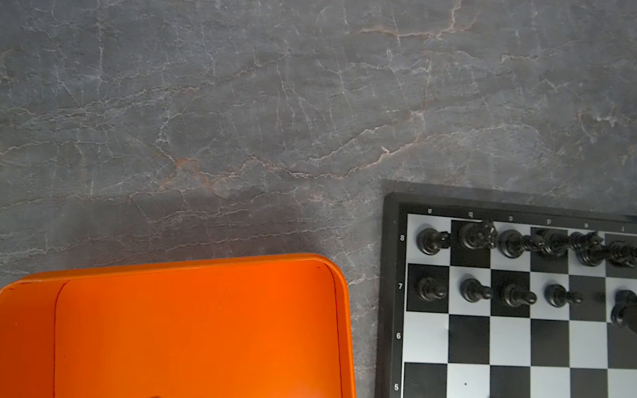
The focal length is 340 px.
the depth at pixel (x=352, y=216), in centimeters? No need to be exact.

The camera is 25 centimeters from pixel (x=352, y=216).

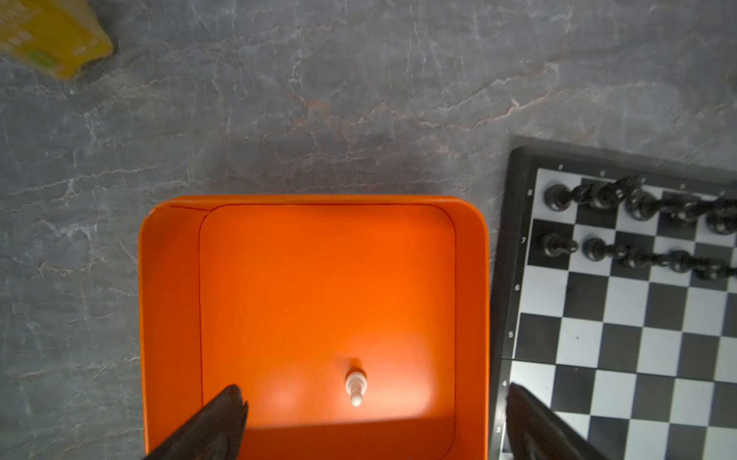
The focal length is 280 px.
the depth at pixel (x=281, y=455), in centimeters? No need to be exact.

The camera is 20 centimeters from pixel (x=281, y=455).

